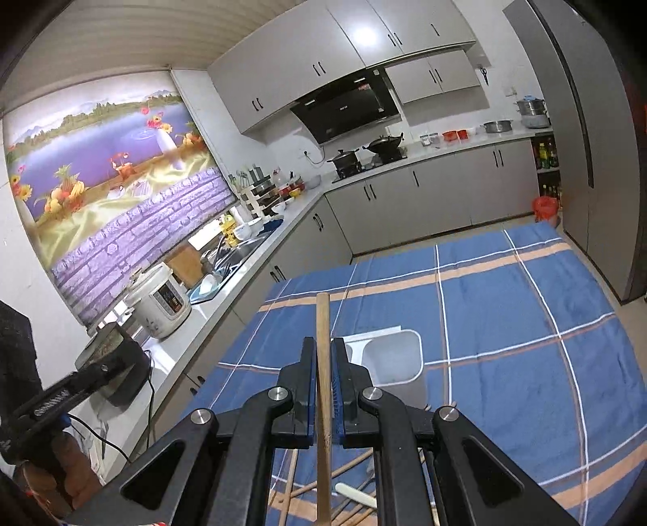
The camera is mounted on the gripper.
(1) Is the spot at [216, 434] nearer the camera than the long wooden chopstick @ [322, 343] is? True or false?
Solution: True
(2) Measured from the camera, is the spot at [275, 96] farther than the white two-compartment plastic utensil holder @ [394, 355]? True or false?
Solution: True
(3) How much distance separates the camera from the spot at [279, 224]?
Solution: 164 centimeters, roughly.
(4) Please verify whether the lens is less than 400 centimeters from the spot at [326, 224]. True or false?
Solution: True
